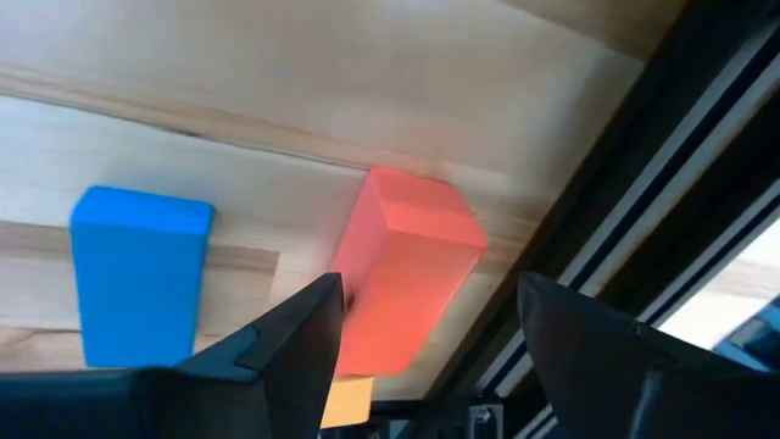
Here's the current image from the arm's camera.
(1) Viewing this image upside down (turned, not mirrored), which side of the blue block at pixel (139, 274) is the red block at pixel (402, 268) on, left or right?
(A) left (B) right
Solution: A
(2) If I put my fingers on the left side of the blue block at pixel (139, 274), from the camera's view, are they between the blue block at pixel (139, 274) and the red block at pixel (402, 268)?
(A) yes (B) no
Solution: B
